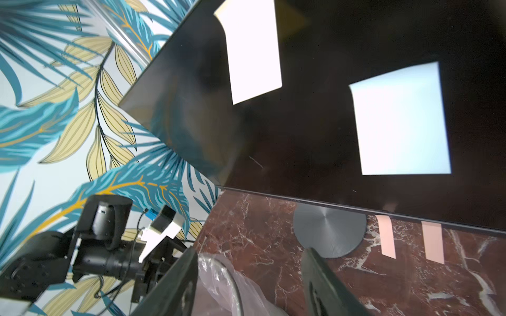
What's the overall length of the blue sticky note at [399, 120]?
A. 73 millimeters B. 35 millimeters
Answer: A
